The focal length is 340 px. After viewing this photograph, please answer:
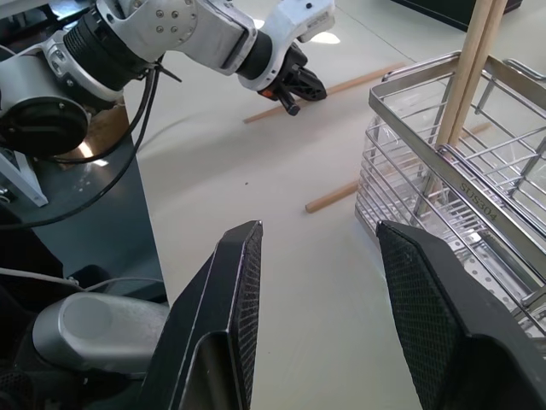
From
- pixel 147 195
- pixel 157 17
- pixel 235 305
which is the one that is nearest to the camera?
pixel 235 305

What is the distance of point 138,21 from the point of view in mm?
258

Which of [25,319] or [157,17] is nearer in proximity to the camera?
[157,17]

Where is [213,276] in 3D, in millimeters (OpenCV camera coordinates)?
(-12, 15, 71)

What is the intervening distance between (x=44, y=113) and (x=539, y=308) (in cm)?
35.6

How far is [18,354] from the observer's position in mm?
353

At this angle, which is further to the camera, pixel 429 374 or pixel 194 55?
pixel 194 55

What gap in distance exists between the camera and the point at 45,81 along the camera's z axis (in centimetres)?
27.5

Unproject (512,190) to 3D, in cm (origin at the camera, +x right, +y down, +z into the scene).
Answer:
(20.3, -1.3, 27.5)

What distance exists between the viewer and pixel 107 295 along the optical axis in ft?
1.47

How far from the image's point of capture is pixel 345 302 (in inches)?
10.67

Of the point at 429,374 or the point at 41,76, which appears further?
the point at 41,76

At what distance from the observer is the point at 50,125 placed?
0.923ft

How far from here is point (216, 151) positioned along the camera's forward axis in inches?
15.78

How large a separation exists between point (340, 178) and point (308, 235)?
3.14 inches

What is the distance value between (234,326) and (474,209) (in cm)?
14.2

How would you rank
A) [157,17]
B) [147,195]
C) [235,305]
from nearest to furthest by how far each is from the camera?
1. [235,305]
2. [157,17]
3. [147,195]

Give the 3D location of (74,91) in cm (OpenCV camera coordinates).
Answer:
(-16.8, -9.9, 28.7)

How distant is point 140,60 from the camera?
287 millimetres

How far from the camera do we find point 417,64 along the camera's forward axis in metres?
0.22

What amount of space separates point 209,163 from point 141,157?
0.09 metres

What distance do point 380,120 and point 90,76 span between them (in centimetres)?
24.1

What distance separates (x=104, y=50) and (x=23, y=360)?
32.8cm
